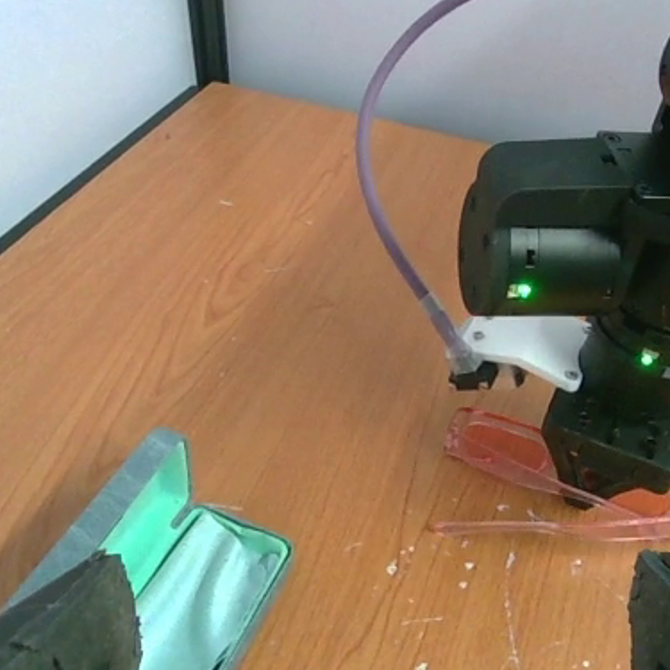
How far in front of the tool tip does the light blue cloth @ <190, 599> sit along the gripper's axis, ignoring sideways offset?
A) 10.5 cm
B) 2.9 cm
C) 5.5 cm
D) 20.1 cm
D

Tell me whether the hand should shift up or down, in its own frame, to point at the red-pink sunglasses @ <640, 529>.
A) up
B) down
B

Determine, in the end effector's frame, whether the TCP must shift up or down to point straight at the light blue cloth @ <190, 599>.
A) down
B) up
A

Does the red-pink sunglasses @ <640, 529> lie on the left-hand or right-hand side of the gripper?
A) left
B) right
B

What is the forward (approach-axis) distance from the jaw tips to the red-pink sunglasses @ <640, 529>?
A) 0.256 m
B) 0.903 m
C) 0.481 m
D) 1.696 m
A

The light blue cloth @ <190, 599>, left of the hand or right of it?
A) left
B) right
A

